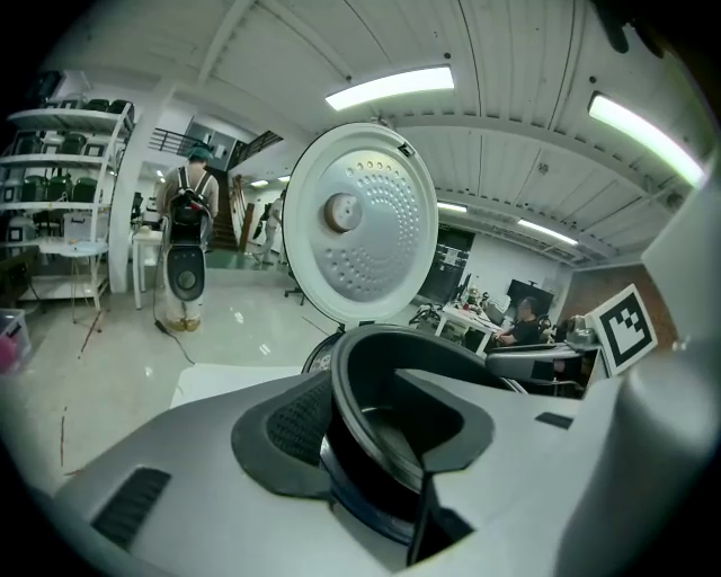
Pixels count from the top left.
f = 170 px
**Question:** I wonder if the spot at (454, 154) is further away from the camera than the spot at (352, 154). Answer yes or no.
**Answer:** Yes.

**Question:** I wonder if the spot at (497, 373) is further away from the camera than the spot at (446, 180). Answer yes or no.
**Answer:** No.

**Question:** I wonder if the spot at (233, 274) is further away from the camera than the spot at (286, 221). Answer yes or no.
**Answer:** Yes.

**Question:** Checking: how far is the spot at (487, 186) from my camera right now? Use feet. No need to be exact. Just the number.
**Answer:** 8

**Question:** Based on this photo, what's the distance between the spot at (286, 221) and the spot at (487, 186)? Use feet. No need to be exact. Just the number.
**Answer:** 12

